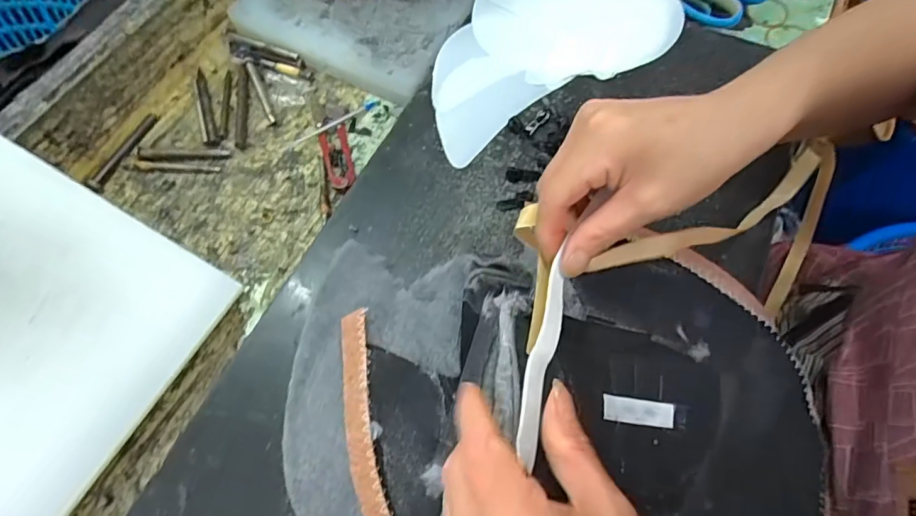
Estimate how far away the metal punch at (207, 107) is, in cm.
44.3
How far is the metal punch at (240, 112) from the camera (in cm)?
44.3
